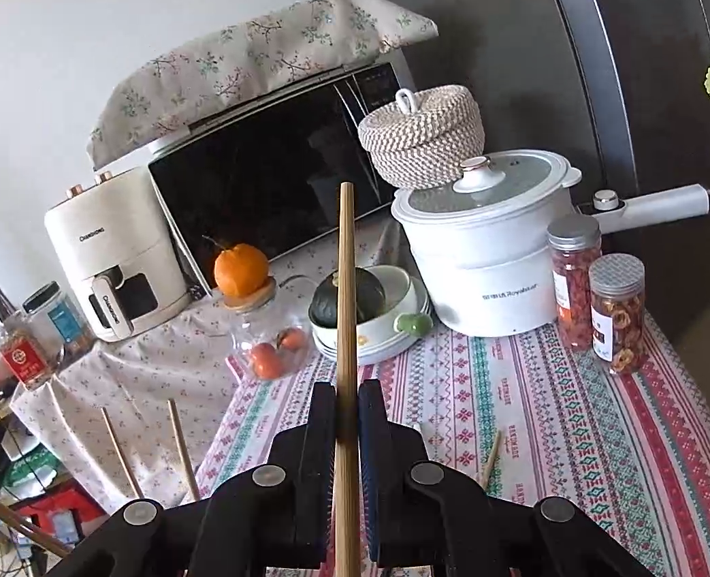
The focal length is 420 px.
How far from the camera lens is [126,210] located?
25.76 inches

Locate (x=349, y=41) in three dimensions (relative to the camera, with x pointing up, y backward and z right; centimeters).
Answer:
(39.2, -58.6, -0.8)

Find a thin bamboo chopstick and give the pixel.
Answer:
[345,298]

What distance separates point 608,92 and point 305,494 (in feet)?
2.030

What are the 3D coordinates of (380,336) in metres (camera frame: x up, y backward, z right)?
(-0.060, -0.519, 0.032)

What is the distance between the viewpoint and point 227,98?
56.7 cm

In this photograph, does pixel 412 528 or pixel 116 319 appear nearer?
pixel 412 528

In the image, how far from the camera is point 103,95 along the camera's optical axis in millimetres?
752

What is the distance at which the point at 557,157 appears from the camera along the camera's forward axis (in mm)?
466

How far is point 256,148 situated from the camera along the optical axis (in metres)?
0.628

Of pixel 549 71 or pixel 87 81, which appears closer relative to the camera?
pixel 549 71

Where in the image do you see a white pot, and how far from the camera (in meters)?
(490, 257), 0.433 meters

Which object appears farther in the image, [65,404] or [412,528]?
[65,404]

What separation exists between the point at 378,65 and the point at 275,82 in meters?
0.180

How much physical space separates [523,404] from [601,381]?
90 millimetres

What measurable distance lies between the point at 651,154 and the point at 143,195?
33.72 inches

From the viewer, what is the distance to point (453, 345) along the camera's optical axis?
0.530 metres

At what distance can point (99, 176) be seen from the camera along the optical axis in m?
0.661

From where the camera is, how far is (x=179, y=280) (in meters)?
0.748
